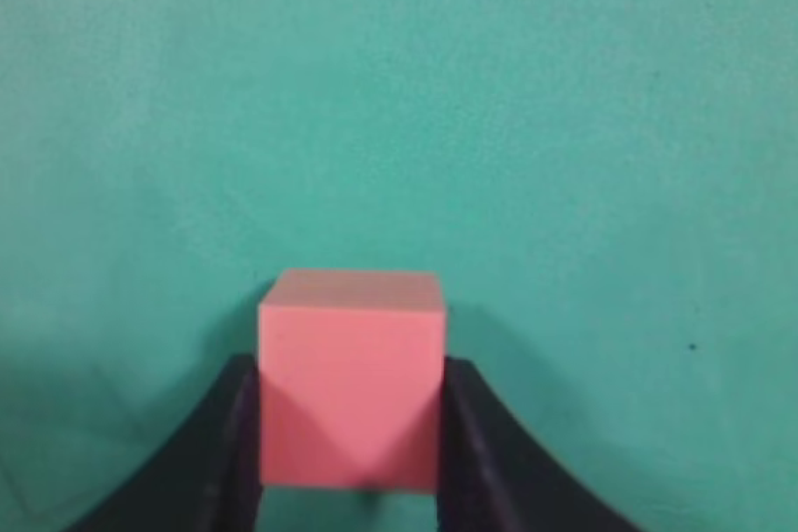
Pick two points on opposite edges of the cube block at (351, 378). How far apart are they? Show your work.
Real span ≈ 2.9 cm
Endpoints: (260, 374), (441, 383)
Apparent span = sqrt((441 - 260)^2 + (383 - 374)^2) = 181 px
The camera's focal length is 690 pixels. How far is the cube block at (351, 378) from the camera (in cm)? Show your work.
Depth = focal length * real span / apparent span = 690 * 2.9 / 181 = 11.1 cm
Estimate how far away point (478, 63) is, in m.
0.150
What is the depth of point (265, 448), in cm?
8.9
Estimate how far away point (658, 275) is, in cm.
15.5
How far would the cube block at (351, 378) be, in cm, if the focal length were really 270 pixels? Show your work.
Depth = focal length * real span / apparent span = 270 * 2.9 / 181 = 4.3 cm
